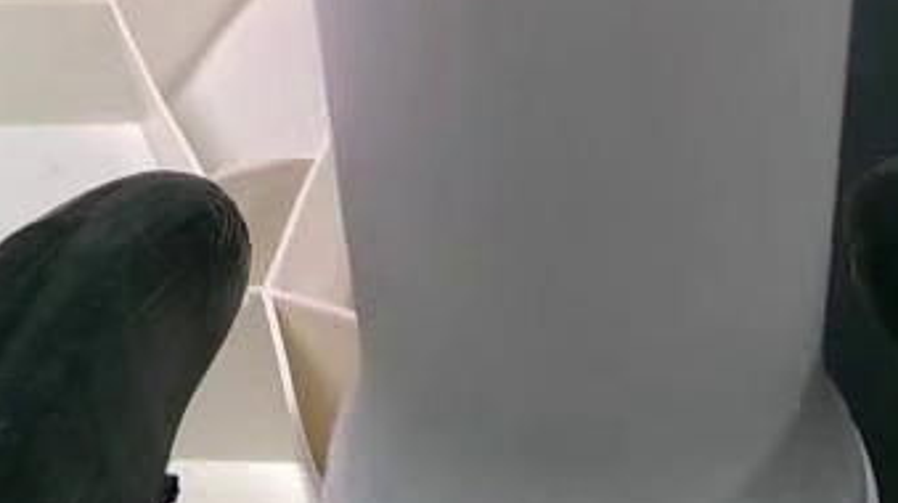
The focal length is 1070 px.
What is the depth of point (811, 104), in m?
0.066
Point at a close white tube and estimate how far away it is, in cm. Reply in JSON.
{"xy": [629, 321], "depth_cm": 6.8}
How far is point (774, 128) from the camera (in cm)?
6.4
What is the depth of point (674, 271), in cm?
6.7
